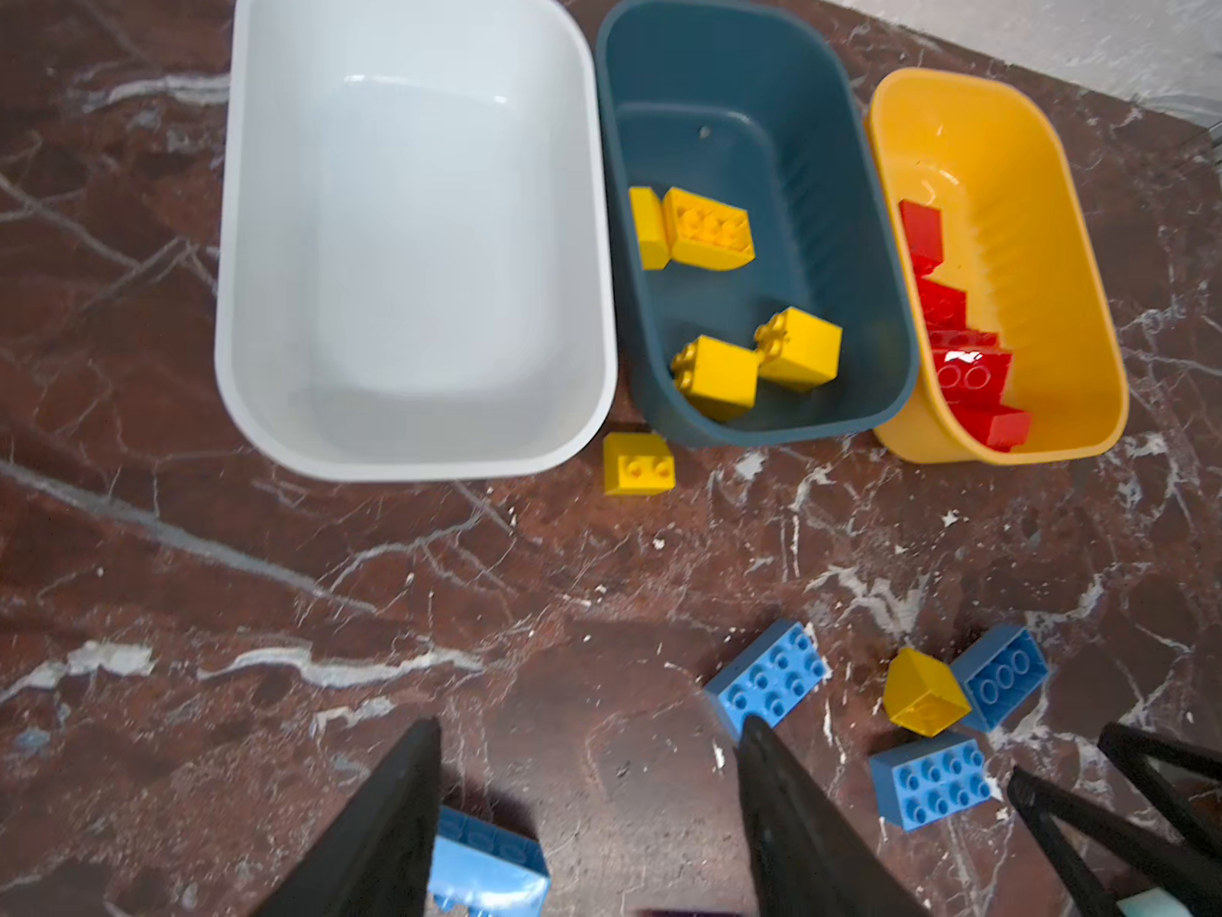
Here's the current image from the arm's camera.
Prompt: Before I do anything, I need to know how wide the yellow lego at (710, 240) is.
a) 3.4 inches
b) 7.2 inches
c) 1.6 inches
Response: c)

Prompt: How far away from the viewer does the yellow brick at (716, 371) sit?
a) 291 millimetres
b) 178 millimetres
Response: a)

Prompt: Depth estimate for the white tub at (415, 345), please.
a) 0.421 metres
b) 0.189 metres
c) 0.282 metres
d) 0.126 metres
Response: c)

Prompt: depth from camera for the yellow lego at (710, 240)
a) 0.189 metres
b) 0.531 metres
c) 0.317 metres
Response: c)

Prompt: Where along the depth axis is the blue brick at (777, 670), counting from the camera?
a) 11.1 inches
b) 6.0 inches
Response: a)

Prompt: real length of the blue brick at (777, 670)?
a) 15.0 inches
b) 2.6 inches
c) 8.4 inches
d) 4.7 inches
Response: b)

